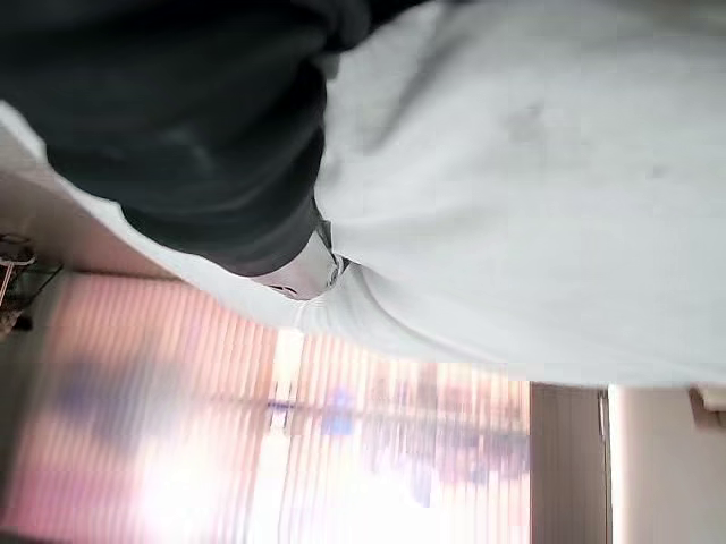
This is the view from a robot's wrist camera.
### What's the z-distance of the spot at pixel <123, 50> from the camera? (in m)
It's 0.118 meters away.

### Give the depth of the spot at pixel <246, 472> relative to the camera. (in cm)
Approximately 183.0 centimeters.

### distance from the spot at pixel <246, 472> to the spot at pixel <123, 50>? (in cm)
203.4 centimeters

